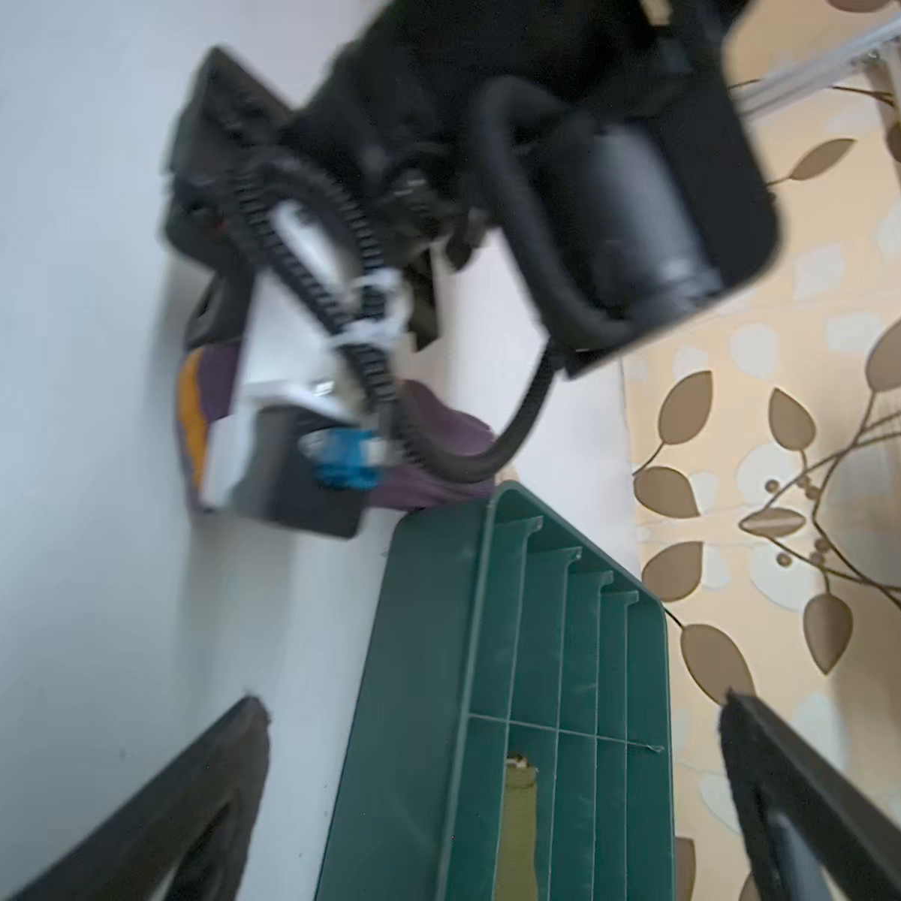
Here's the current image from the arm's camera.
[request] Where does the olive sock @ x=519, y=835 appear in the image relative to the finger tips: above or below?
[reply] Below
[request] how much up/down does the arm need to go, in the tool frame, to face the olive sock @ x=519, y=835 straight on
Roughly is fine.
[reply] 22cm down
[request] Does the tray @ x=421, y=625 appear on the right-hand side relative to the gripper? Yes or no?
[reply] No
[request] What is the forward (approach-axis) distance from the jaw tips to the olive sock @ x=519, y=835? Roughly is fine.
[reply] 9cm
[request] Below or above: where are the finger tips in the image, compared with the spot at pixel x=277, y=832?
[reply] Above
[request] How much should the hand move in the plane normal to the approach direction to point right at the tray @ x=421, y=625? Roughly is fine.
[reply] 4cm left, then 12cm down
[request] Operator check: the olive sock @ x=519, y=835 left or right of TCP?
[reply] Right
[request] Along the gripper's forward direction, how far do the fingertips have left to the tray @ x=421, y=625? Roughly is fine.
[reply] 14cm
